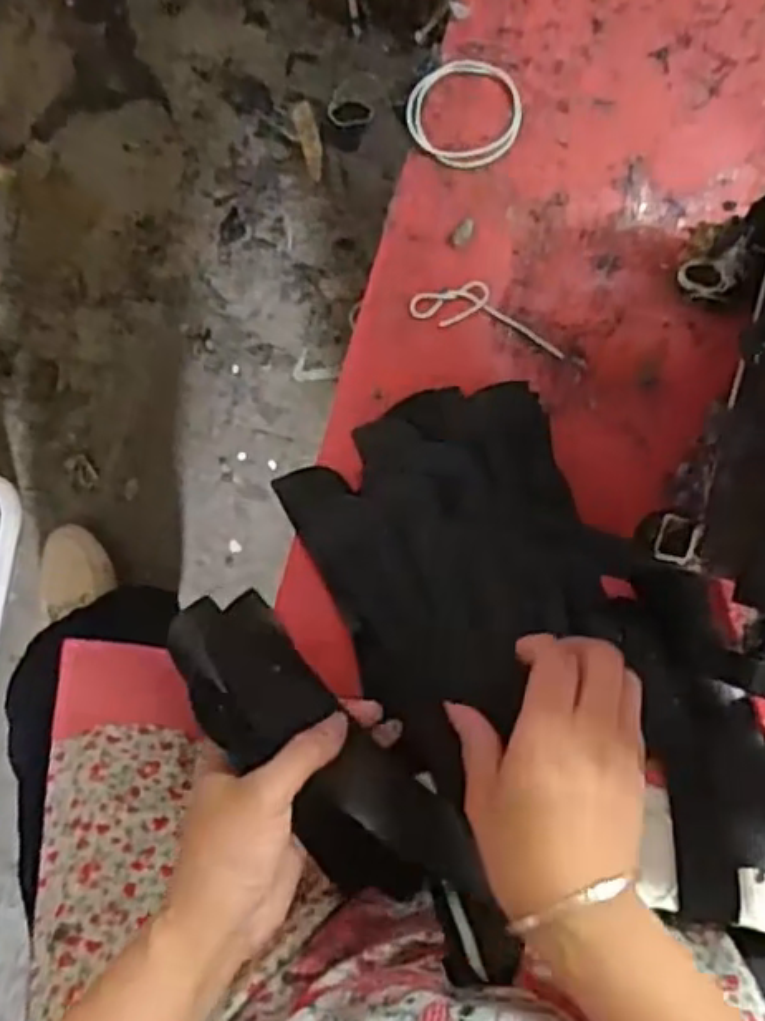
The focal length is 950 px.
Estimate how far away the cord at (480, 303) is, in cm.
48.9
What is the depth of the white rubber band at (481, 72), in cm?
48.9
